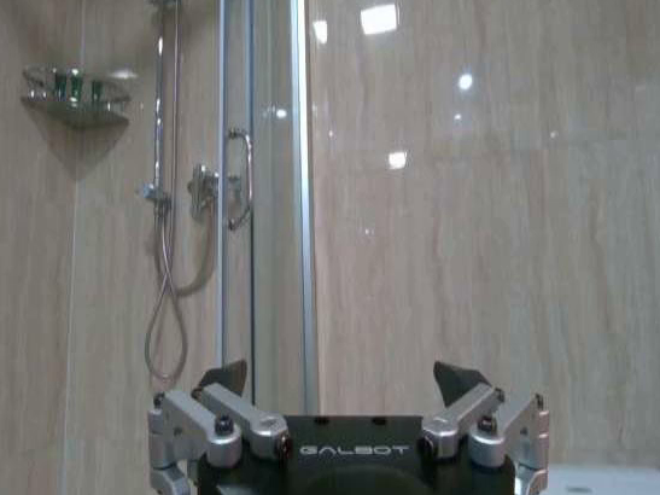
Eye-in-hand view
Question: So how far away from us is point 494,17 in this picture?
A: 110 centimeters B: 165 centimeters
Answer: A

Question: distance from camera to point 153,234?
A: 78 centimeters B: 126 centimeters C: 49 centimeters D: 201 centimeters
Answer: B

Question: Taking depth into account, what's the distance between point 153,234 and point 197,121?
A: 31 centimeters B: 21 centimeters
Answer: A

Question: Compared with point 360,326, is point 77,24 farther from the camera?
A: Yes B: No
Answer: A

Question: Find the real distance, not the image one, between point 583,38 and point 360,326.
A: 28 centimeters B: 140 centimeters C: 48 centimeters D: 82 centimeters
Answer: D

